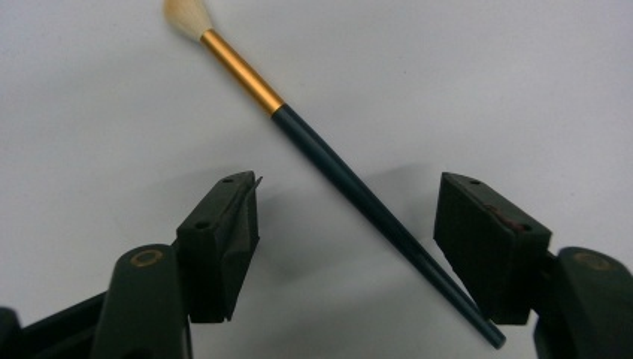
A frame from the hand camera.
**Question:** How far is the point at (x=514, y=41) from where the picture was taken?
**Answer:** About 11.4 centimeters

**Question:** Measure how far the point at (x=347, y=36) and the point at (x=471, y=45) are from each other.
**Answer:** About 4.4 centimeters

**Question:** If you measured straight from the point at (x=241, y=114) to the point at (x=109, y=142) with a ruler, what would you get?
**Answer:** About 4.6 centimeters

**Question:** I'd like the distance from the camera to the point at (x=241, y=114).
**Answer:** About 11.2 centimeters

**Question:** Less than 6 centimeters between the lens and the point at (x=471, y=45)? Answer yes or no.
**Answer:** No

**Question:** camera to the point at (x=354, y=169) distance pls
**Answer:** About 11.2 centimeters

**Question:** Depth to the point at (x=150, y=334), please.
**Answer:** About 4.7 centimeters

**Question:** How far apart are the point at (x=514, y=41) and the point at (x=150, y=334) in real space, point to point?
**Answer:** About 13.7 centimeters

